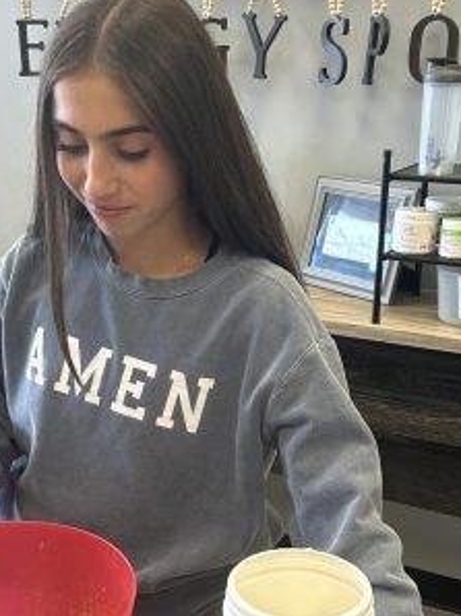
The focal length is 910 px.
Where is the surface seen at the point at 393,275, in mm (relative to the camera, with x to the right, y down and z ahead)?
(353, -67, 2016)

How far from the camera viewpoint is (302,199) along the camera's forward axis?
2.24m

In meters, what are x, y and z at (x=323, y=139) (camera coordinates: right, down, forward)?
(0.21, -0.39, 2.18)

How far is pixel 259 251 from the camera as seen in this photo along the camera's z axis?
1.06m

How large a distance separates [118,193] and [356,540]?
0.43m

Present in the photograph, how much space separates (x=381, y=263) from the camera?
191 cm

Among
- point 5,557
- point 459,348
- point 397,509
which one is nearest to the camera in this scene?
point 5,557

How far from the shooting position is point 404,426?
1852mm

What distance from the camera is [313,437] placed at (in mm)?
917

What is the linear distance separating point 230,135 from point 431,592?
1.63 m

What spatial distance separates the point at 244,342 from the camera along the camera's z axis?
39.6 inches

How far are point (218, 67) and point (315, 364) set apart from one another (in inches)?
13.2

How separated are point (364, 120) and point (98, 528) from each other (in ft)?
4.42

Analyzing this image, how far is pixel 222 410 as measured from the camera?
100 centimetres

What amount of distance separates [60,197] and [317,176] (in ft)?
3.99

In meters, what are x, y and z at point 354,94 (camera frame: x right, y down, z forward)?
(0.28, -0.48, 2.12)

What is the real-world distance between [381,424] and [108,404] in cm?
94

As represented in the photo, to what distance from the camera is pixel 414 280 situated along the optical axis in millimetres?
2122

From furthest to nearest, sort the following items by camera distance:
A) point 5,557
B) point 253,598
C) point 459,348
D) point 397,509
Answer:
1. point 397,509
2. point 459,348
3. point 5,557
4. point 253,598

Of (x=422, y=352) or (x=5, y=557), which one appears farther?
(x=422, y=352)

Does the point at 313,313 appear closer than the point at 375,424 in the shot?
Yes

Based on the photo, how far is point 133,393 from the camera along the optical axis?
3.38 feet

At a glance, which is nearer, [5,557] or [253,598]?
[253,598]
